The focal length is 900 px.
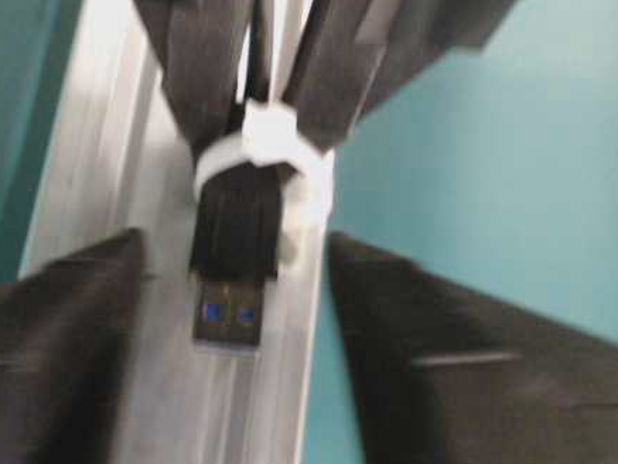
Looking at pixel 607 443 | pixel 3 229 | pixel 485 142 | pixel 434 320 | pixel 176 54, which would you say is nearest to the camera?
pixel 607 443

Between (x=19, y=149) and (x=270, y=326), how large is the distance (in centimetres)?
7.4

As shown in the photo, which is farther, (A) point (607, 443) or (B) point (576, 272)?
(B) point (576, 272)

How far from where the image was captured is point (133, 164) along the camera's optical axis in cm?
19.7

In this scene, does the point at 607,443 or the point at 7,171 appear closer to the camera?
the point at 607,443

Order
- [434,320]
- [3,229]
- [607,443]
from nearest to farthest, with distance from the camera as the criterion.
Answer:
[607,443]
[434,320]
[3,229]

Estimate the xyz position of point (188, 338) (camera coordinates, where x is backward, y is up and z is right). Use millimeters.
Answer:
(-188, -22, -25)

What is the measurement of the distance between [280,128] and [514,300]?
9.2 centimetres

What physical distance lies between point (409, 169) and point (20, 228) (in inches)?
3.74

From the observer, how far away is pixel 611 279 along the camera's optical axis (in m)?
0.226

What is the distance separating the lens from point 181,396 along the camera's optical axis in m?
0.184

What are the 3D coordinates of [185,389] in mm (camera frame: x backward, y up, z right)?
(-185, -32, -25)

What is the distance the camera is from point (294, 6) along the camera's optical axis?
0.705 feet

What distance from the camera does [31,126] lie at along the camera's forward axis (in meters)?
0.211

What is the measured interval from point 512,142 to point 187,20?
0.396 feet

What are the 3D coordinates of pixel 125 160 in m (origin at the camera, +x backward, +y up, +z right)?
(-0.197, 0.016, -0.041)

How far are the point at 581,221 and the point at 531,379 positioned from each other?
15.3 centimetres

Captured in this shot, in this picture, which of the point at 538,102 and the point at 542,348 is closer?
the point at 542,348

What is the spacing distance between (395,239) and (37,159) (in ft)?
0.286

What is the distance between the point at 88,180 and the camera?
193mm

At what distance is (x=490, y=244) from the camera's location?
0.731 feet

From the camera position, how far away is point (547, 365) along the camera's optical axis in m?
0.087

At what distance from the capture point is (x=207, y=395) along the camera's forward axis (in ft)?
0.608
